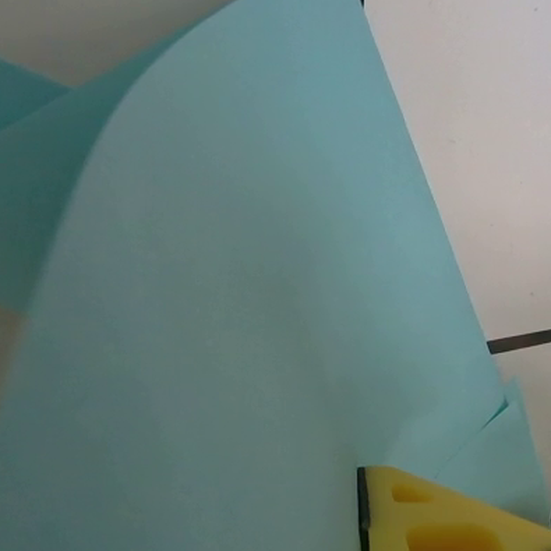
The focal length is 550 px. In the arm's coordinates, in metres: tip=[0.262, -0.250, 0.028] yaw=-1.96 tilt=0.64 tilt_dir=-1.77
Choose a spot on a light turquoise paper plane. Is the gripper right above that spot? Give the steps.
Light turquoise paper plane: pixel (251, 328)
Where the gripper would land: (307, 443)
Error right in the image ≈ -0.009 m
Error up in the image ≈ 0.028 m
Image right, in the arm's axes = (cos(yaw), sin(yaw)) = (cos(-1.96), sin(-1.96)) = (-0.379, -0.925)
Image up, in the arm's axes = (-sin(yaw), cos(yaw)) = (0.925, -0.379)
Move = error right · image right + error up · image up = -0.009 · (-0.379, -0.925) + 0.028 · (0.925, -0.379) = (0.029, -0.002) m
New position = tip + move = (0.262, -0.250) + (0.029, -0.002) = (0.291, -0.252) m
Distance to move = √(0.029² + (-0.002)²) = 0.029 m
Lined up (within 0.02 m)? 0.029 ≥ 0.02, so no
